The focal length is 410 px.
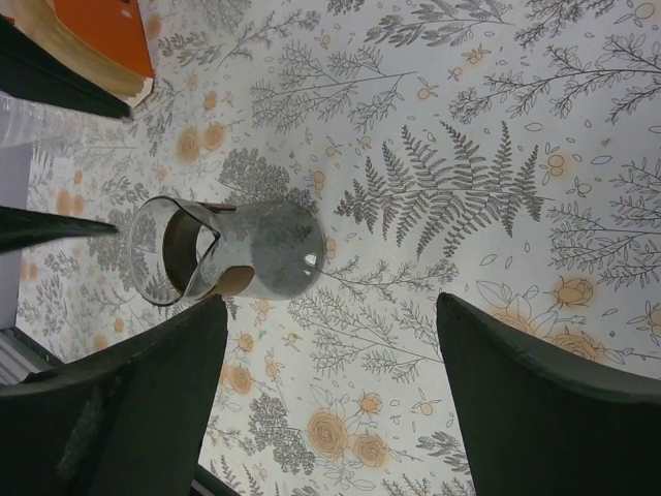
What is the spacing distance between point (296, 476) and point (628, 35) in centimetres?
41.5

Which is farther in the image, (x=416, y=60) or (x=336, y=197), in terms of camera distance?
(x=336, y=197)

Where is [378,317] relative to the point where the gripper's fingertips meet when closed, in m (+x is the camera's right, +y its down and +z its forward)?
(0.037, 0.033, 0.174)

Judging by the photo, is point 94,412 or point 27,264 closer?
point 94,412

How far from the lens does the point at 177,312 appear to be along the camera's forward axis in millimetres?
453

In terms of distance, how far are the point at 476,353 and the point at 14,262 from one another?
845 millimetres

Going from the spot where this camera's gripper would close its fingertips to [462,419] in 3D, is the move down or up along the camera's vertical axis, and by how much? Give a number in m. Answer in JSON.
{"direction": "down", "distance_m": 0.030}

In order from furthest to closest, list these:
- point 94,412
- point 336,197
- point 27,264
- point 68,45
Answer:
point 27,264 > point 68,45 > point 336,197 > point 94,412

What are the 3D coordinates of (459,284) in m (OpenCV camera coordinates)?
(0.089, 0.023, 0.290)

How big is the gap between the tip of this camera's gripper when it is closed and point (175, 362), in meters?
0.063

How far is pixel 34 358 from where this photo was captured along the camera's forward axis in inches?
25.59

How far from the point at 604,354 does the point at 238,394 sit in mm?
318

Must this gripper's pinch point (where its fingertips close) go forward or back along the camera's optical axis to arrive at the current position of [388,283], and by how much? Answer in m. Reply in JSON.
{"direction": "forward", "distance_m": 0.170}

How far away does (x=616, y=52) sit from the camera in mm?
240

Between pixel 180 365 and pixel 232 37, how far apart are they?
0.393 m

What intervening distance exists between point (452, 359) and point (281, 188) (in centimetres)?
27.6

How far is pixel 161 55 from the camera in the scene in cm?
46.3

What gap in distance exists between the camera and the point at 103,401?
0.227 ft

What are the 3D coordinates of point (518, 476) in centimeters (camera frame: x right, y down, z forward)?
(3.8, 4.6, 8.3)

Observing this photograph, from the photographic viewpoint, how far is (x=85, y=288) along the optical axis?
0.556 m

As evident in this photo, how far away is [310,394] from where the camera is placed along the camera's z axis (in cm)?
35.9

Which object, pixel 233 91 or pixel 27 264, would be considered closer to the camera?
pixel 233 91

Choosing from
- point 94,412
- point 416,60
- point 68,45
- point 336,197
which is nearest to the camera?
point 94,412

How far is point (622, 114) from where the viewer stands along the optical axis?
0.239 metres

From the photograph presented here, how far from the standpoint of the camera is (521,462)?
0.267 feet

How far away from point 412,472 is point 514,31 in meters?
0.326

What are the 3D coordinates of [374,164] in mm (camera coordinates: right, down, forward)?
(32, -70, 324)
